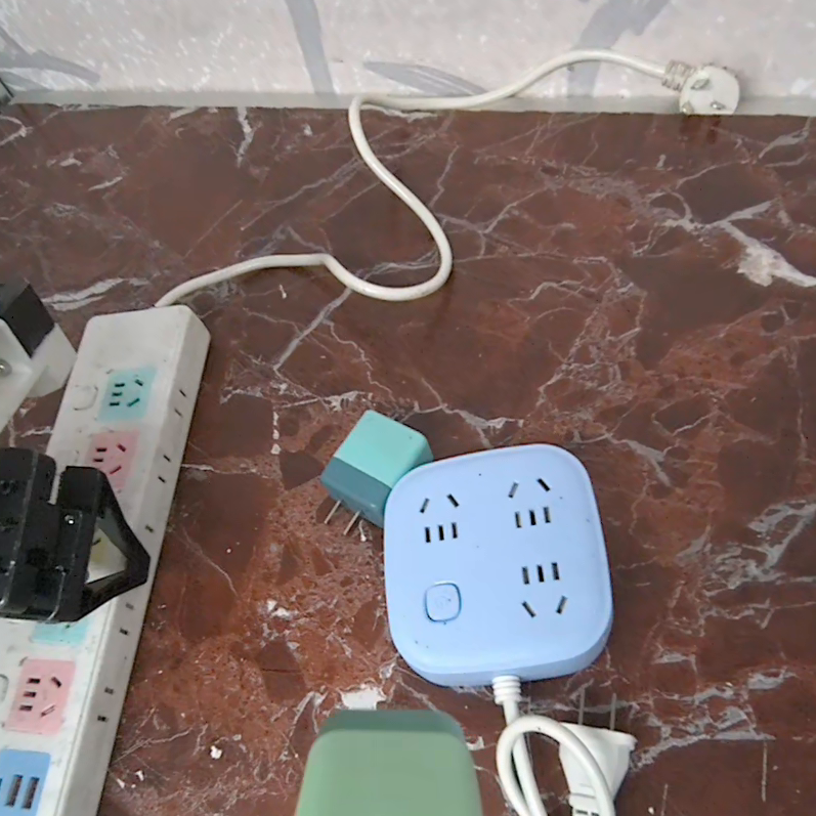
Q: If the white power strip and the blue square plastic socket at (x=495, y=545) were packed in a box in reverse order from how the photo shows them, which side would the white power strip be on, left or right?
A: right
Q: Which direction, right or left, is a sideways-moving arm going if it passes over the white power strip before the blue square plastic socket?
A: right
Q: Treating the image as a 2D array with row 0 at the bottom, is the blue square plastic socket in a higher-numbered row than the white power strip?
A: yes
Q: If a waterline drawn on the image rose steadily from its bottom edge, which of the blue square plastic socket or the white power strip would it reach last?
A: the blue square plastic socket
